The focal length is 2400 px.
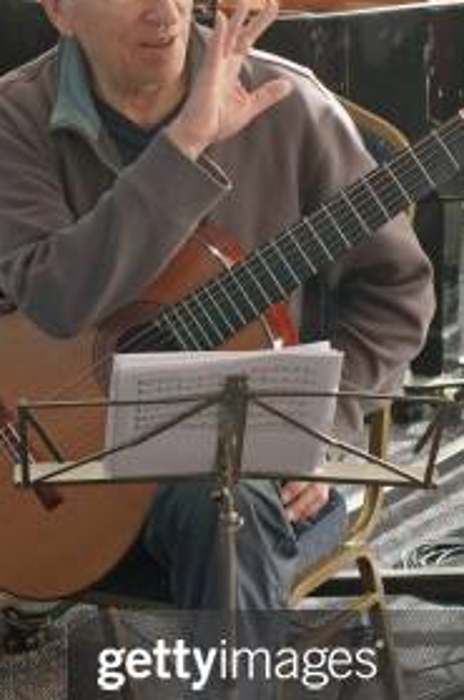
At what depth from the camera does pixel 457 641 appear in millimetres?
3742

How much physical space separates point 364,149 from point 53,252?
0.48 m

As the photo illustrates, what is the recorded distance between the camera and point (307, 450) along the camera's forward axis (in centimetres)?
254

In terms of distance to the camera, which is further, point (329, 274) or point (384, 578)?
point (384, 578)

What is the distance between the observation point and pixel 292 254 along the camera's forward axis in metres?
2.87

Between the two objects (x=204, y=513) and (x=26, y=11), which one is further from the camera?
(x=26, y=11)

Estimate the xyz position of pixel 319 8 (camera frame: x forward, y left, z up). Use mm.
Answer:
(3849, -140, 544)

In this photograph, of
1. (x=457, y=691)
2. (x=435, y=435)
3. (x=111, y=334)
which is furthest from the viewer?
(x=457, y=691)

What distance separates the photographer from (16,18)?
3.77 meters

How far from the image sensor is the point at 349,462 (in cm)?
257

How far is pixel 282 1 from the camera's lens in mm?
3817

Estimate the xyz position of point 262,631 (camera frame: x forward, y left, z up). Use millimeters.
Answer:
(2871, -36, -337)

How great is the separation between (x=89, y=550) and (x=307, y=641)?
1.14 ft

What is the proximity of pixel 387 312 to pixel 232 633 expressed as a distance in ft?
2.08

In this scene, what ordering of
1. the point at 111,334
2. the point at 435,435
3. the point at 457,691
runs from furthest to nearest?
the point at 457,691 → the point at 111,334 → the point at 435,435

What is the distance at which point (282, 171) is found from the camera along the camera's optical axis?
3022 mm

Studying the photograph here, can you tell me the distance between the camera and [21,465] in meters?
2.44

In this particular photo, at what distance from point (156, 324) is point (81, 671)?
89cm

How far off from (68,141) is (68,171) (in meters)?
0.04

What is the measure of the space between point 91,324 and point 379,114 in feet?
2.99

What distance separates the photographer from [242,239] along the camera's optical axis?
2.99 m

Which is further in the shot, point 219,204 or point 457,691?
point 457,691

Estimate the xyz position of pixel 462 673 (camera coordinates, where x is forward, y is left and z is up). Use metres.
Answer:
(3.61, -0.35, -0.49)
